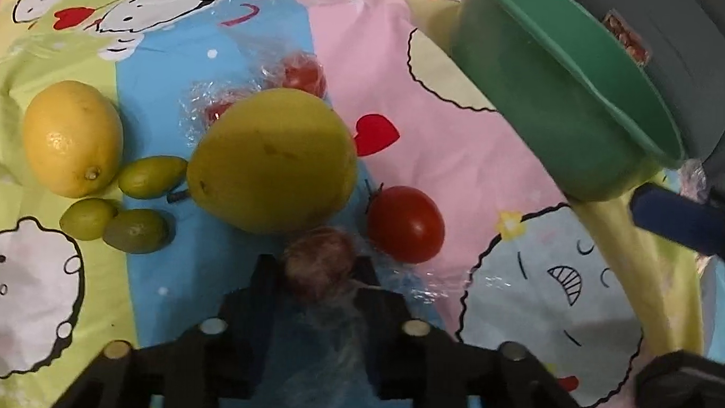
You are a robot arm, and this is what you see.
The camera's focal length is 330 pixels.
Calling sorted(objects, key=lambda o: o.y) on pixel coordinates with y pointing down, which is last, the big yellow-green pear at (x=273, y=161) or the red tomato at (x=404, y=223)? Answer in JSON.
Answer:
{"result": "the red tomato"}
If the robot finishes with the lemon at (x=73, y=137) and moves on to the red tomato at (x=404, y=223), is its sideways motion in the image to the right or left? Answer in JSON.
Answer:
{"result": "right"}
If a line-scan sensor read this frame column by column starting from the right edge, which would it capture first, the big yellow-green pear at (x=273, y=161) or the red tomato at (x=404, y=223)? Answer in JSON.
Answer:
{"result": "the red tomato"}
Zoomed in at the top of this image and scrolling down, which of the red tomato at (x=404, y=223) or the lemon at (x=73, y=137) comes into view first? Answer in JSON.
Answer:
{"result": "the lemon"}
